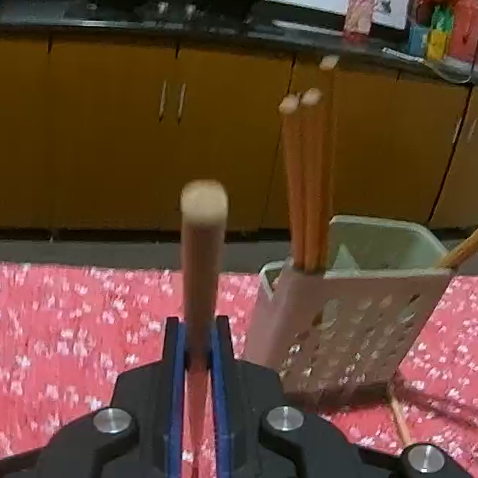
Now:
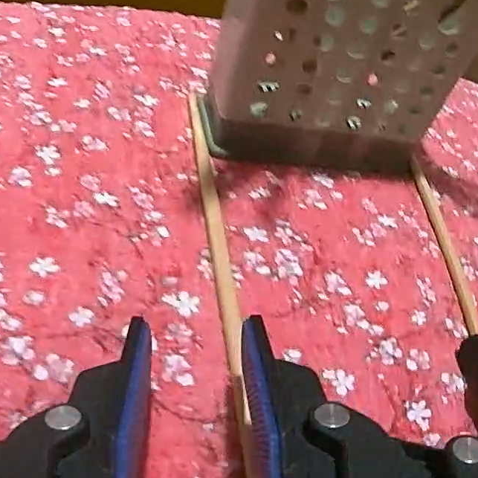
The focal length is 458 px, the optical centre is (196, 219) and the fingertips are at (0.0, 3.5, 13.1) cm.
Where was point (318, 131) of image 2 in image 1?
[319, 391]
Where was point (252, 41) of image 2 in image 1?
[274, 354]
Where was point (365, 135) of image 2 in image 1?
[351, 385]
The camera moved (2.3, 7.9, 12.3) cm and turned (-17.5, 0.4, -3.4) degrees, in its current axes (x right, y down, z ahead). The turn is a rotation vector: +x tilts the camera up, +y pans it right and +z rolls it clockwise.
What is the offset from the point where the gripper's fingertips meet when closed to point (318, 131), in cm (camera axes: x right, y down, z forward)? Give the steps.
In image 1: (319, 391)
Lens distortion: too large to triangulate
Estimated depth ≈ 23.1 cm
Right of the camera ≈ 6.4 cm
Down from the camera ≈ -4.6 cm
From the fingertips = (right, down, depth) - fingertips = (6.4, -4.6, 23.1) - (0.0, 3.5, 13.1) = (6.4, -8.1, 10.0) cm
If I closed now, would that point be between the fingertips? no
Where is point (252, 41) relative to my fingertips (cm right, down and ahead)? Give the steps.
In image 1: (274, 354)
Lens distortion: too large to triangulate
Estimated depth ≈ 18.9 cm
Right of the camera ≈ 2.4 cm
Down from the camera ≈ -7.8 cm
From the fingertips = (right, down, depth) - fingertips = (2.4, -7.8, 18.9) - (0.0, 3.5, 13.1) = (2.4, -11.3, 5.8) cm
If I closed now, would that point be between the fingertips? no
